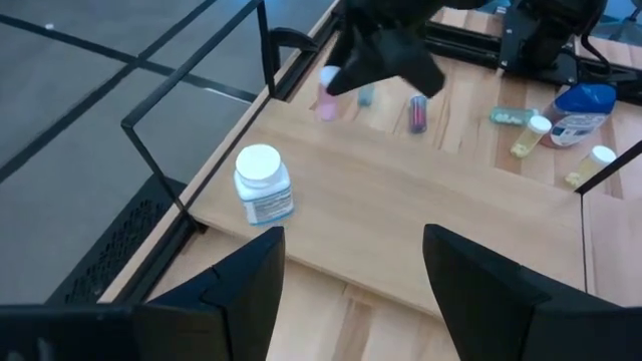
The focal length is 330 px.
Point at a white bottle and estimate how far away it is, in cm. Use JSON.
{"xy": [262, 176], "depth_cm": 27.5}
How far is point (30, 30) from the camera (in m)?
2.037
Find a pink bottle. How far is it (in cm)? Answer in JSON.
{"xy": [324, 111], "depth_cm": 37.8}
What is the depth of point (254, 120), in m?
0.424
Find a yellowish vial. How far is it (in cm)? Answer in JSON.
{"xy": [538, 125], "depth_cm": 41.5}
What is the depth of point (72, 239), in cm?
125.8
